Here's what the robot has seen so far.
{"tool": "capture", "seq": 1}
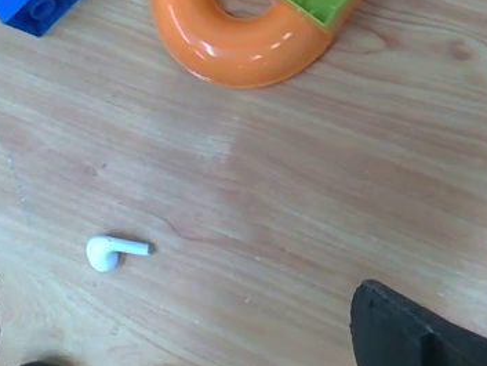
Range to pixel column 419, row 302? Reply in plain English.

Looks like 0.269 m.

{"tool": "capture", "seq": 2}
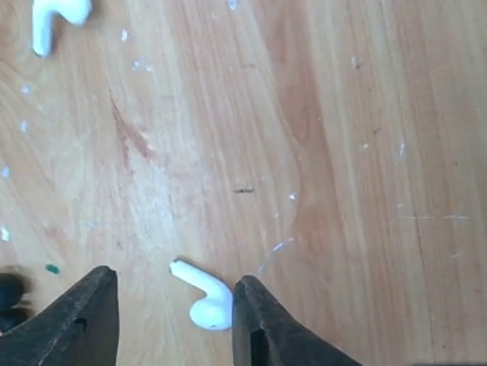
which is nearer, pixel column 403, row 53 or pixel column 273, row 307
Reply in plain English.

It's pixel column 273, row 307.

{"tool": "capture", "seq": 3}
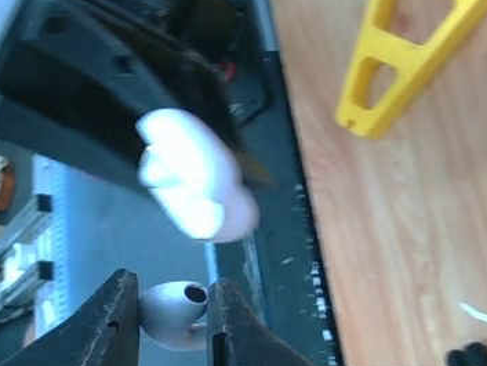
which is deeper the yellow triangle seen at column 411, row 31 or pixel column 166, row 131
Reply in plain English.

Farther: the yellow triangle seen at column 411, row 31

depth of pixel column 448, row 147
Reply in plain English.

Depth: 0.387 m.

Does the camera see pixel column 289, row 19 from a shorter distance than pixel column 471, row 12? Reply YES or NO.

NO

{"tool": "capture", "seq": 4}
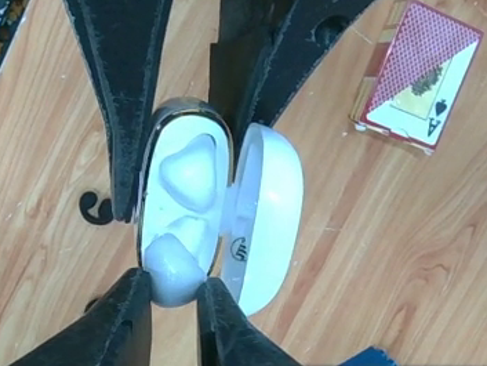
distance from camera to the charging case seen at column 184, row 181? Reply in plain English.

About 0.145 m.

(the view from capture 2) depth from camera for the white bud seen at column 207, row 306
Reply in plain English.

The camera is 0.221 m from the white bud seen at column 207, row 306.

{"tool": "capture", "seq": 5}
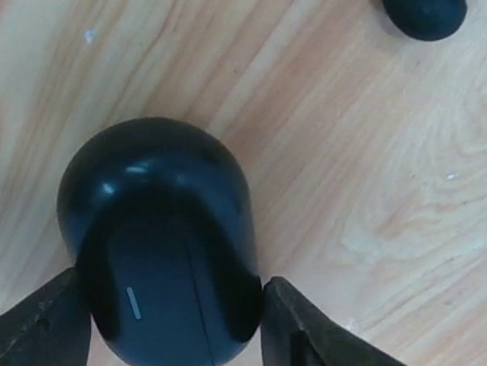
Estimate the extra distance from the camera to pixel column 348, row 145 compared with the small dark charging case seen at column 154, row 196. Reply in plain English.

Roughly 0.023 m farther from the camera.

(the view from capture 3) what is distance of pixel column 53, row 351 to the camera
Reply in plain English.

Somewhere near 0.092 m.

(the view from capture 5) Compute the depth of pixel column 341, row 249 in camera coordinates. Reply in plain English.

Looks like 0.152 m.

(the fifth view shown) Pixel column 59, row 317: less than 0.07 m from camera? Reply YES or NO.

NO

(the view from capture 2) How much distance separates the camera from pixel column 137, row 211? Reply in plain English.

Its depth is about 0.226 m.

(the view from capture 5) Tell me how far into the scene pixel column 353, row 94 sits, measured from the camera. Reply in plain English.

I'd estimate 0.128 m.

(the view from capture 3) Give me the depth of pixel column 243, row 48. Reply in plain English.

0.565 m or so.

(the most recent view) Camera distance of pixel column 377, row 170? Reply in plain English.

0.139 m.

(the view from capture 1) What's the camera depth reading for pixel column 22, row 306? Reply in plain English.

I'd say 0.312 m.

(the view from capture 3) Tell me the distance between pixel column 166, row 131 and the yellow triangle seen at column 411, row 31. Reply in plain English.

It's about 0.257 m.

